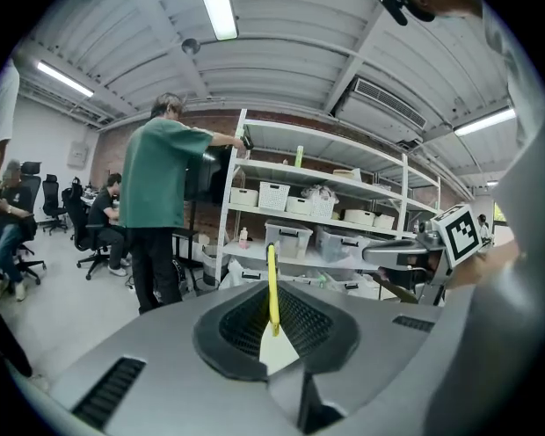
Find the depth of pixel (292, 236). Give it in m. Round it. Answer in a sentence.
Seen from the camera, pixel (292, 236) lies at a depth of 1.1 m.
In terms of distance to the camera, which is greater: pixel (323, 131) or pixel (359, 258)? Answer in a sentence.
In terms of distance to the camera, between pixel (323, 131) and pixel (359, 258) the larger belongs to pixel (323, 131).
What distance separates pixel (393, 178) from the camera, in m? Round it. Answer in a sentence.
The distance from the camera to pixel (393, 178) comes out to 1.7 m.
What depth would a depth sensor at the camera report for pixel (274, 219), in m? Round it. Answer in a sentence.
Seen from the camera, pixel (274, 219) lies at a depth of 1.8 m.
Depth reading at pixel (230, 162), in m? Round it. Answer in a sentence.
Pixel (230, 162) is at a depth of 1.1 m.
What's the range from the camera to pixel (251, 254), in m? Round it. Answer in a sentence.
By my estimate, pixel (251, 254) is 1.2 m from the camera.
